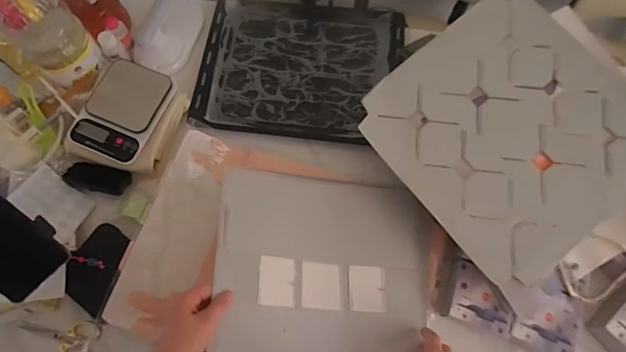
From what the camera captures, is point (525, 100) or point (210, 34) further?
point (210, 34)

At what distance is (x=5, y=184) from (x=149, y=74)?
28.3cm

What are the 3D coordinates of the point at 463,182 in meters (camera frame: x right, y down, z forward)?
(0.217, 0.007, 0.618)

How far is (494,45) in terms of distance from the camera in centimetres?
65.2

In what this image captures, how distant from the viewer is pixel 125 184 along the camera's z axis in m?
0.702

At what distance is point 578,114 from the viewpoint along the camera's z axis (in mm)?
643

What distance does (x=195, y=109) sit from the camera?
743mm

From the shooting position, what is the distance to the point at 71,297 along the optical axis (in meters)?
0.645

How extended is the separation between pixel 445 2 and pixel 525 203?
0.732 metres

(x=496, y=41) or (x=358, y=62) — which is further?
(x=358, y=62)

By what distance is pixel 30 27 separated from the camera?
62.3 cm

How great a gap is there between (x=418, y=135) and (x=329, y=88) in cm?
22.2

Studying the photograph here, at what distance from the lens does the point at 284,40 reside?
80.9 cm

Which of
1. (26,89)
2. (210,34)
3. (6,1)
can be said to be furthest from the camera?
(210,34)

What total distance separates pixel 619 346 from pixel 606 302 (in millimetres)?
56

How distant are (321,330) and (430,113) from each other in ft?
1.157

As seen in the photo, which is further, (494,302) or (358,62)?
(358,62)

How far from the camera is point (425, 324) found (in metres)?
0.644

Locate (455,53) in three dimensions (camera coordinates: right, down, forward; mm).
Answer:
(222, -195, 649)

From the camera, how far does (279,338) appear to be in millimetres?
563

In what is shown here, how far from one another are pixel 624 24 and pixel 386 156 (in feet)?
3.636

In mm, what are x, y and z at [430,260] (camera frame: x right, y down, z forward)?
(182, 130, 673)

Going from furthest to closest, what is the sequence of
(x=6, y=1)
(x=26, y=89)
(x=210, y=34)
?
1. (x=210, y=34)
2. (x=26, y=89)
3. (x=6, y=1)
